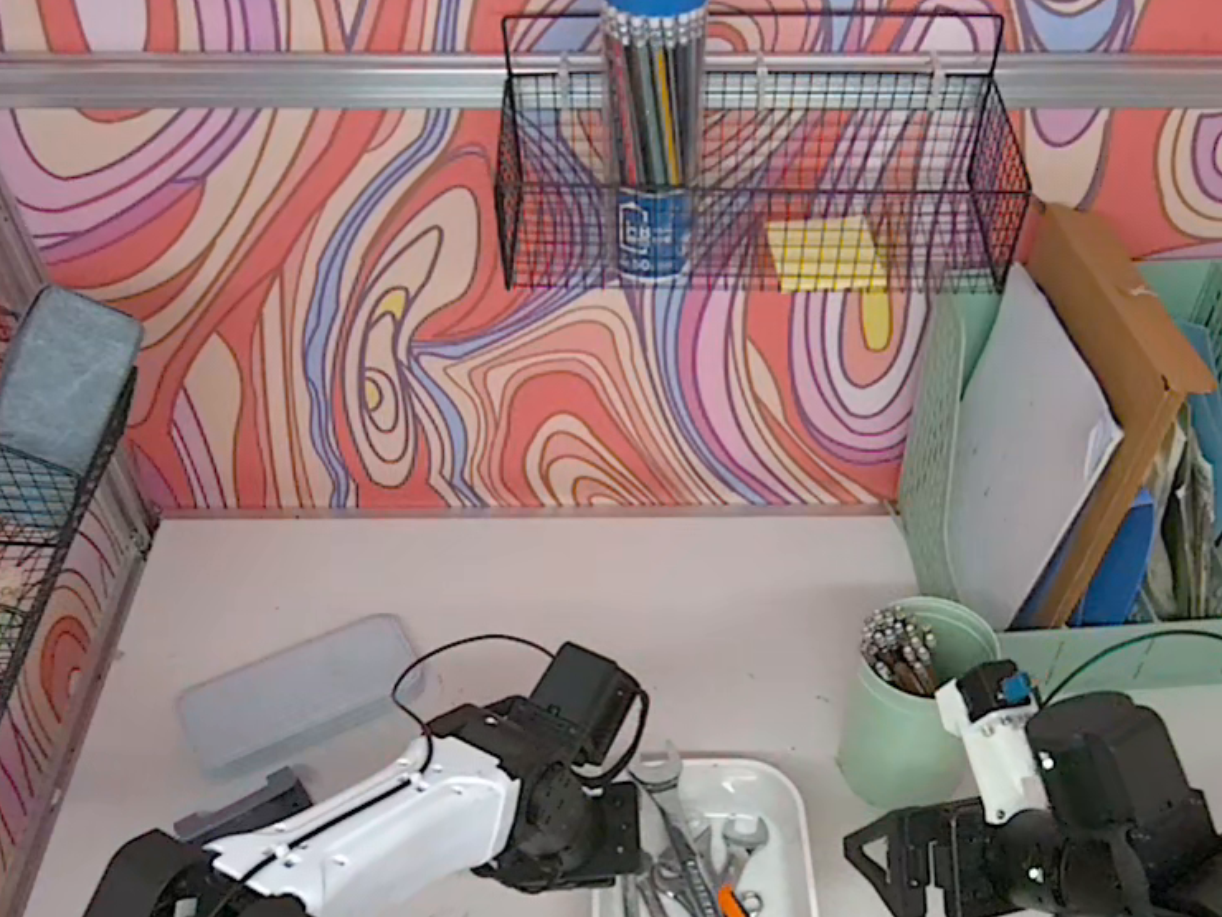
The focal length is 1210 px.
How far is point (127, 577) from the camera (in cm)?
123.4
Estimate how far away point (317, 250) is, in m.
1.046
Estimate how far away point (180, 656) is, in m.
1.123
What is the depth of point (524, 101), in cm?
90.3
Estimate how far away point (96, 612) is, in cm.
119.8
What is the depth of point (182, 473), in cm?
121.9
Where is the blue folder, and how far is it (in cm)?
(1115, 584), 102.0 cm
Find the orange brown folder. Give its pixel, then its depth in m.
(1146, 364), 0.855 m
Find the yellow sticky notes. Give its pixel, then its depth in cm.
(834, 255), 93.3 cm
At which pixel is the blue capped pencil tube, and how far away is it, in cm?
(653, 73), 75.5 cm
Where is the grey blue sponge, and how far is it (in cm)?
(60, 402), 82.7 cm
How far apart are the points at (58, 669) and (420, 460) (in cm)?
38.9
